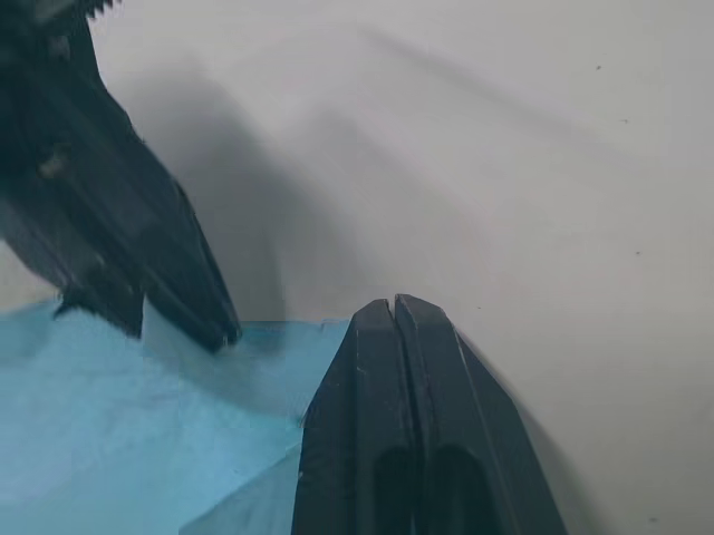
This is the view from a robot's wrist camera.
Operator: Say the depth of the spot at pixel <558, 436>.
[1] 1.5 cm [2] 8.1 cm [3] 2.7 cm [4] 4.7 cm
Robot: 2
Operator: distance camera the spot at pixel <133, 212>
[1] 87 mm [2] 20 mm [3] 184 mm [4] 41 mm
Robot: 1
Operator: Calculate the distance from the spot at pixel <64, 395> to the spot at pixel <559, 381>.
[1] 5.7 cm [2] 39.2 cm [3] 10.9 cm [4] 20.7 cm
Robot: 3
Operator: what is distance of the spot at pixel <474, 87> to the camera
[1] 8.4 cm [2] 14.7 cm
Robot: 2
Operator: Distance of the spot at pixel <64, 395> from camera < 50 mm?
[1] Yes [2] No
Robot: 2
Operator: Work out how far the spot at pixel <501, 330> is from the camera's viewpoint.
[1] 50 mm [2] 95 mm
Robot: 2
